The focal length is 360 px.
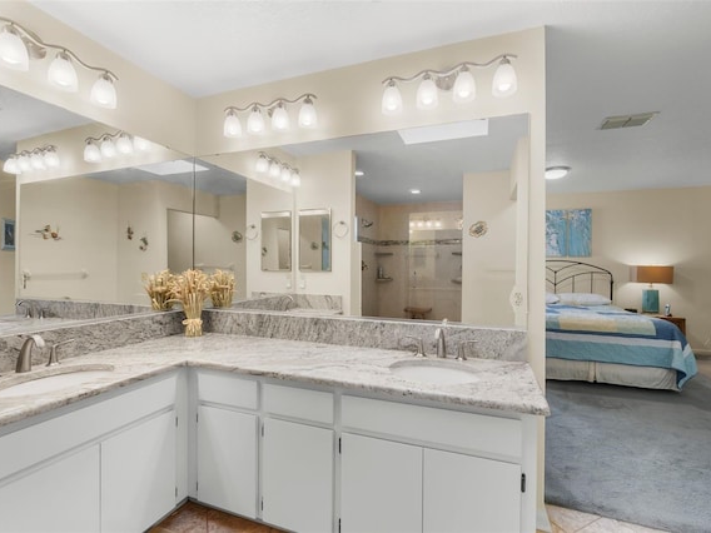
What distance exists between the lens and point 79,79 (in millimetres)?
1983

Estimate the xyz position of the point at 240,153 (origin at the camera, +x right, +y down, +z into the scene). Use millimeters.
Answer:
(-805, -799, 2538)

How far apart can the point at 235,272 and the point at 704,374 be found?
560 centimetres

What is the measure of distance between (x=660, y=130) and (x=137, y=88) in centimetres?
416

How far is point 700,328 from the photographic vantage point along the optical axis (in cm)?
522

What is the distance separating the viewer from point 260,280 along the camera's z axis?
8.32ft

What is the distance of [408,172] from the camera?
2131mm

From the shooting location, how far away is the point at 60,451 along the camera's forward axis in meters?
1.36

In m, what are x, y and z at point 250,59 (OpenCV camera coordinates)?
(-0.63, -1.25, 2.17)

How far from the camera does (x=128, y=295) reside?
2312 millimetres

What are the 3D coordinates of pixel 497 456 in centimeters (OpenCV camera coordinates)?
(53, 71, 133)

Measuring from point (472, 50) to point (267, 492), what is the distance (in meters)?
2.50

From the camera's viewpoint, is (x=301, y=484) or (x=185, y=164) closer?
(x=301, y=484)

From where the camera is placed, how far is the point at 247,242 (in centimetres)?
256

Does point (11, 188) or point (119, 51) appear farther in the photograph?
point (119, 51)

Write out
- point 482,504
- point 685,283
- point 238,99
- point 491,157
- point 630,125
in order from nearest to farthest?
point 482,504
point 491,157
point 238,99
point 630,125
point 685,283

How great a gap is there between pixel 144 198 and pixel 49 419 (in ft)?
4.88

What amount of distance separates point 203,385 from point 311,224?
1.12 m

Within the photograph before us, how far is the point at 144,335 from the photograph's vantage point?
2.24 m

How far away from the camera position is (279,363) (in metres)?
1.76

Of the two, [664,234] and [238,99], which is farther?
[664,234]

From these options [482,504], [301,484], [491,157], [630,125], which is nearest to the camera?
[482,504]

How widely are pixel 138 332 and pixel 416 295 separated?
5.57 ft
